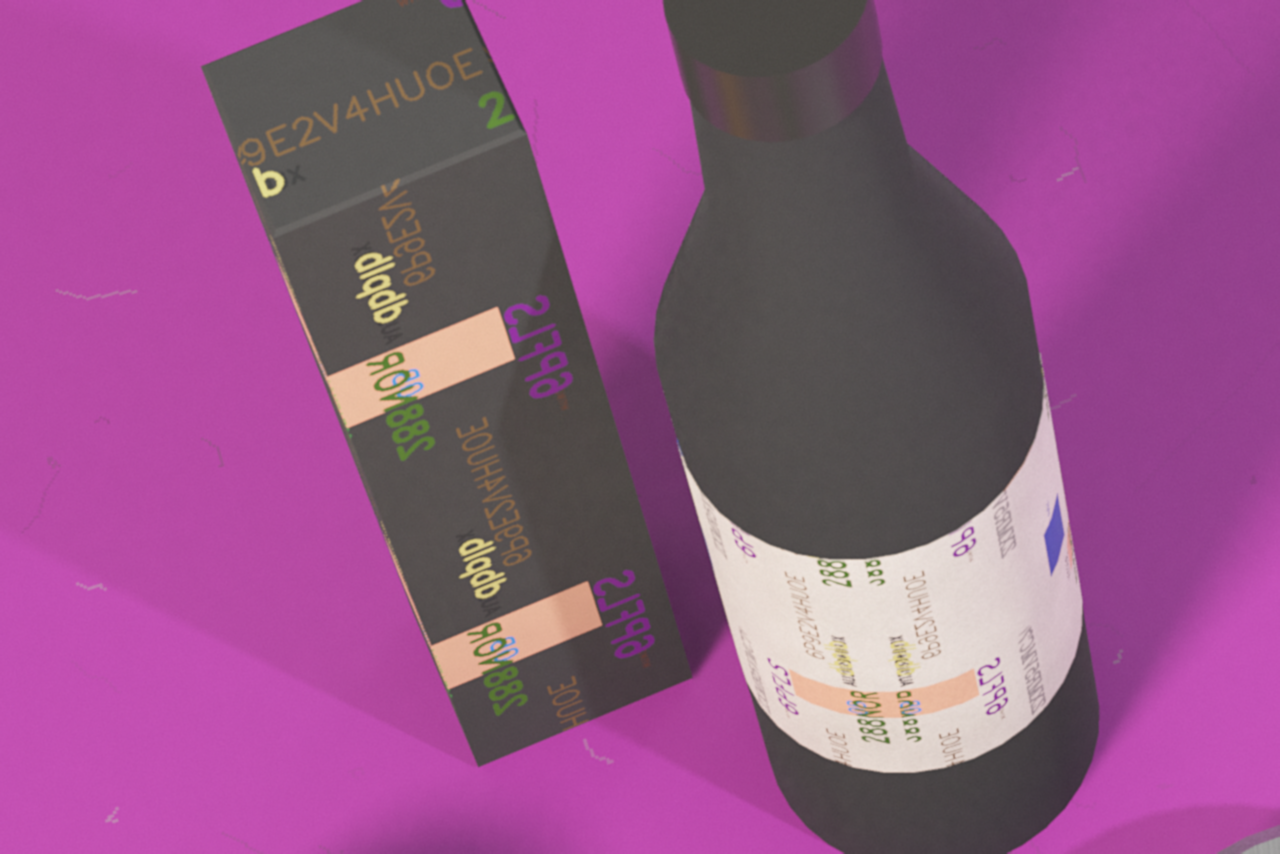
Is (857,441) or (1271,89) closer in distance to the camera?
(857,441)

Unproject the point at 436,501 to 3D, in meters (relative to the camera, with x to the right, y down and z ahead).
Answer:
(-0.034, 0.012, 0.928)

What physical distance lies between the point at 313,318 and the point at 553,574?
0.105 meters

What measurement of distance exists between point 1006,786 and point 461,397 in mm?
127

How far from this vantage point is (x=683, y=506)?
1.027 meters

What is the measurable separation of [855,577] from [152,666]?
18.7 centimetres

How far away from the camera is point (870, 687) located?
922 mm

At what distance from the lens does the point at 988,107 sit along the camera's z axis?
3.480 feet

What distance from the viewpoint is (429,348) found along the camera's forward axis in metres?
0.891

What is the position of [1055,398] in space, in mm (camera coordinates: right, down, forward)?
(77, -5, 1027)

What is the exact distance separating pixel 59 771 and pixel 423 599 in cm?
10.2

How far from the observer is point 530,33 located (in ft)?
3.561

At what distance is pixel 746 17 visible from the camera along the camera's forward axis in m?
0.798

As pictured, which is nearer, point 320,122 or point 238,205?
point 320,122

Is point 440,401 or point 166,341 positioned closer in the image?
point 440,401

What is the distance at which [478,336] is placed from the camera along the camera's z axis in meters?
0.893

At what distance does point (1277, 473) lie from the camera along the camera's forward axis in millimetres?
1012
